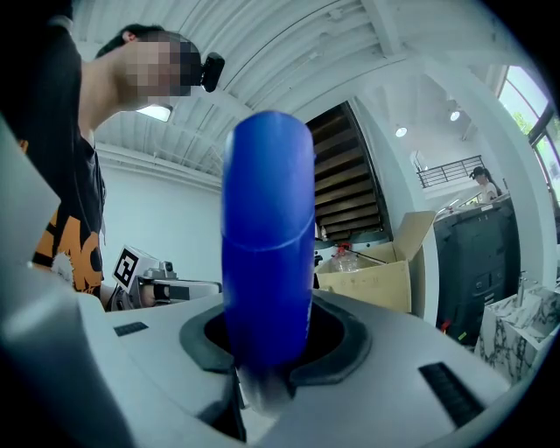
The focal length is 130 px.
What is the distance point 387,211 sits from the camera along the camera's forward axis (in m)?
2.07

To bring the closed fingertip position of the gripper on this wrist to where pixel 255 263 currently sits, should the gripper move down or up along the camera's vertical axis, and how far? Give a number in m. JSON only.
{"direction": "up", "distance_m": 0.036}

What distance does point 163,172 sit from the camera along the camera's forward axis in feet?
5.56

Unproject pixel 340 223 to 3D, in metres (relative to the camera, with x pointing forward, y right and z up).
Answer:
(2.623, 1.290, -0.054)

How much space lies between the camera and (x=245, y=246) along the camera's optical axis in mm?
52

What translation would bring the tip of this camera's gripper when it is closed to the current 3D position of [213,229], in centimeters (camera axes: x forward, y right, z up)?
(236.6, -129.8, -12.0)

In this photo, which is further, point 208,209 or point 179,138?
point 208,209

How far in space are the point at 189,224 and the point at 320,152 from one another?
8.093 feet

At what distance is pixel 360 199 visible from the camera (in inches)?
80.76

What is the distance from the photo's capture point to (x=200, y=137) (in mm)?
1550

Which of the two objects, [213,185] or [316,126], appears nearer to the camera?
[316,126]

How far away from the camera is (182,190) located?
2.10m

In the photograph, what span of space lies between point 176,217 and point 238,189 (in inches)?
102.61

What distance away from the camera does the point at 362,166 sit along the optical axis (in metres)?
1.66

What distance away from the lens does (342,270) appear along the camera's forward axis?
95.6cm

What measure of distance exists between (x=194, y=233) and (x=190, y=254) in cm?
38.7

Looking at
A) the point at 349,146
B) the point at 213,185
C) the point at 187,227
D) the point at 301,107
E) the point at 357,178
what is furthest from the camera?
the point at 213,185

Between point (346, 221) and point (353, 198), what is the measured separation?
598mm

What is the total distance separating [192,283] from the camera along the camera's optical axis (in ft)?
0.54

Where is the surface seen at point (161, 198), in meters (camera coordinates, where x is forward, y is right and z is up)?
(1.794, -2.010, 0.389)

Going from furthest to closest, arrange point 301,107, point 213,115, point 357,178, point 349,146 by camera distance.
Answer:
point 357,178 → point 349,146 → point 213,115 → point 301,107

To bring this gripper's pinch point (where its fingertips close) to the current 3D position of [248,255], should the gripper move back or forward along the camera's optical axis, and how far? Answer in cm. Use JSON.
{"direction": "back", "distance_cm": 5.5}

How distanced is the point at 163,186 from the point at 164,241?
0.94 m

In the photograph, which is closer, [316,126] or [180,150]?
[316,126]

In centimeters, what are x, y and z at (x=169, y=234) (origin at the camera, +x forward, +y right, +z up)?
(182.0, -183.1, -23.2)

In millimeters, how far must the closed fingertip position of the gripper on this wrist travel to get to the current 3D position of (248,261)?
67

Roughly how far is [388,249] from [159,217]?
119.36 inches
